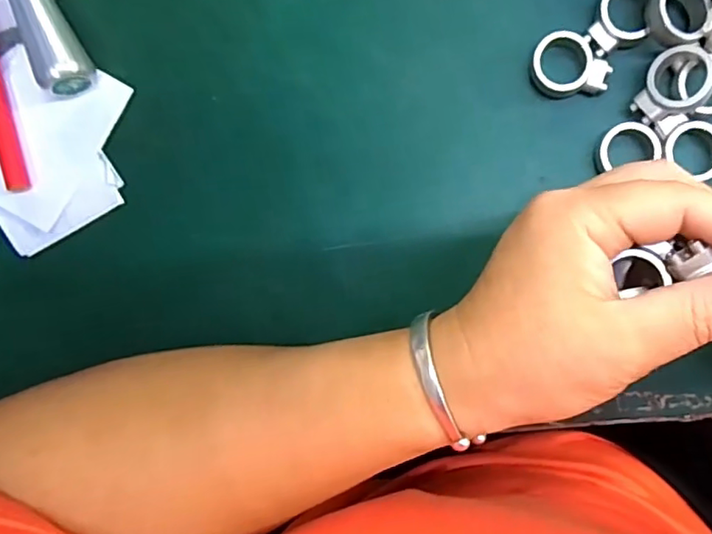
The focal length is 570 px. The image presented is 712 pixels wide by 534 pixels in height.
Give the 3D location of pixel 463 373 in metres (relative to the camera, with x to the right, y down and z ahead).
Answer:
(0.035, 0.034, 0.182)

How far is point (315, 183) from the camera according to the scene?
0.264 meters

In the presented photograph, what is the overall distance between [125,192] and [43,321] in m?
0.075

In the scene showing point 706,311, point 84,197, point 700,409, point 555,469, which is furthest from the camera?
point 555,469

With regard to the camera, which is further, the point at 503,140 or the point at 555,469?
the point at 555,469

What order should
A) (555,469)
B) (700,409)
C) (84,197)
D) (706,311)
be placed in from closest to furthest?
(706,311) → (700,409) → (84,197) → (555,469)

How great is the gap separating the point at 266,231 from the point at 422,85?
0.096m

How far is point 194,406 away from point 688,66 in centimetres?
23.4

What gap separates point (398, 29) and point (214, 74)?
85 mm

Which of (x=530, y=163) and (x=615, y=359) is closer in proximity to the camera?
(x=615, y=359)

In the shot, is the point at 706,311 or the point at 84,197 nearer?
the point at 706,311

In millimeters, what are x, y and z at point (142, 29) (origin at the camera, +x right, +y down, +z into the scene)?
(-92, -107, 273)

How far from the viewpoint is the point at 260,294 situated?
0.882ft

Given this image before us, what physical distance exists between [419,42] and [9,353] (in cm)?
24.0

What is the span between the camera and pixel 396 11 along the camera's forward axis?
25.2 centimetres

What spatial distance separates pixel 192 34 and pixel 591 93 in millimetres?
179

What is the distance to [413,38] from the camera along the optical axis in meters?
0.252

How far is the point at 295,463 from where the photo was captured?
20.6cm

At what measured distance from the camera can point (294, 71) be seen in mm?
262

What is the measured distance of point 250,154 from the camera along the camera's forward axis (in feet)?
0.881

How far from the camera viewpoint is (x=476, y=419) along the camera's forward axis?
18.5cm

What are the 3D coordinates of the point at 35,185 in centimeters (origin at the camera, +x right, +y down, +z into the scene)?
(-13.9, -3.7, 28.2)

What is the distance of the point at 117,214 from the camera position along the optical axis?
282 millimetres
